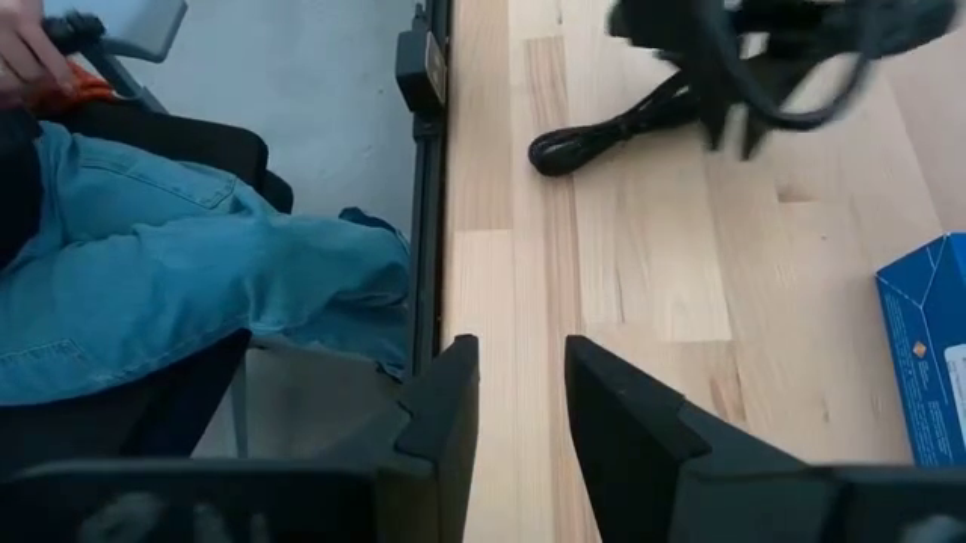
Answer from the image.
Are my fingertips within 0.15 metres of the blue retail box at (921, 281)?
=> No
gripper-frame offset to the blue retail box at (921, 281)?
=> Right by 0.239 metres; down by 0.046 metres; forward by 0.162 metres
